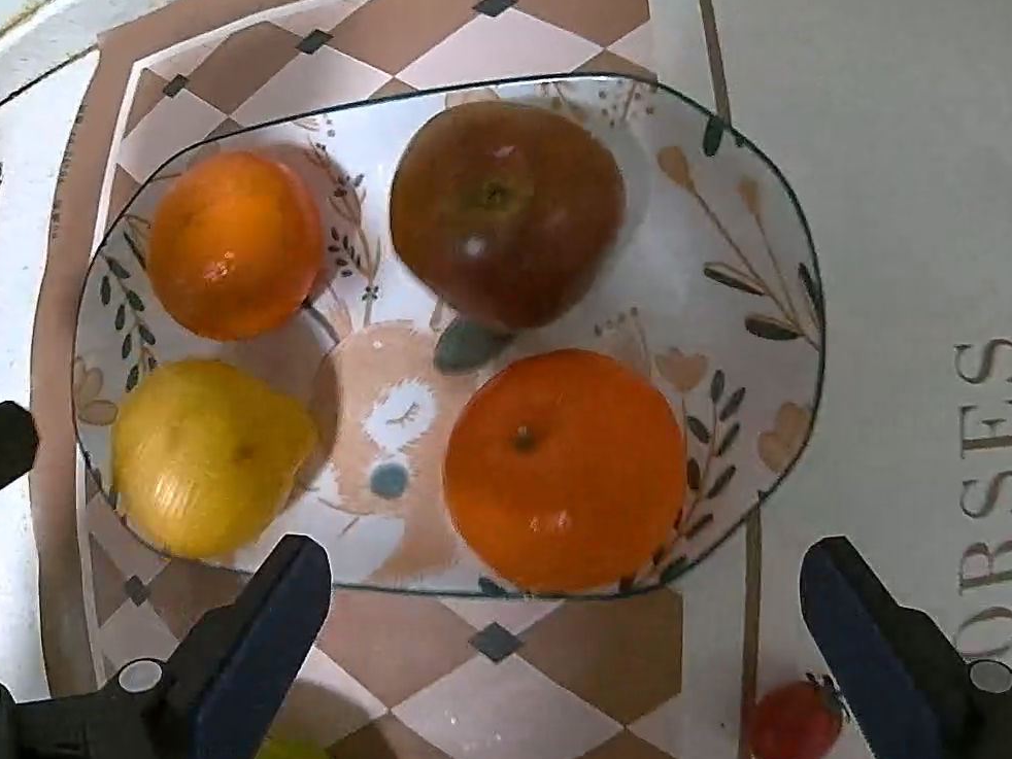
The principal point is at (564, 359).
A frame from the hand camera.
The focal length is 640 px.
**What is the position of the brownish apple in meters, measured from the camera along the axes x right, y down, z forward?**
(-0.014, -0.040, 0.149)

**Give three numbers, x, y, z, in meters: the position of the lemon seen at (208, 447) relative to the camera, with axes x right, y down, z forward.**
(-0.098, 0.022, 0.157)

